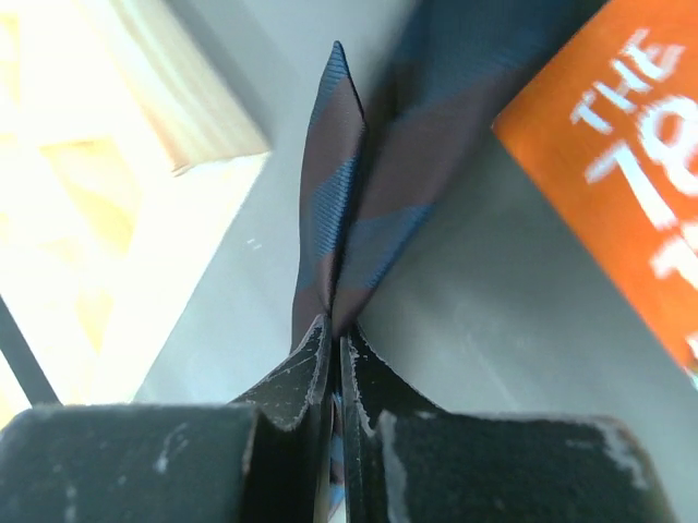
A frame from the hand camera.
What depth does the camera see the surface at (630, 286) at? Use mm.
90 millimetres
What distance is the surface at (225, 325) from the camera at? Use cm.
26.6 centimetres
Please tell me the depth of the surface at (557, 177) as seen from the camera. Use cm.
9.2 centimetres
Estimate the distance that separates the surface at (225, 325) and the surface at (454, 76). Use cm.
20.5 centimetres
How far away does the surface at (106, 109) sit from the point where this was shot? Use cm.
25.4 centimetres
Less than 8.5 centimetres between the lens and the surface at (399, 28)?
No
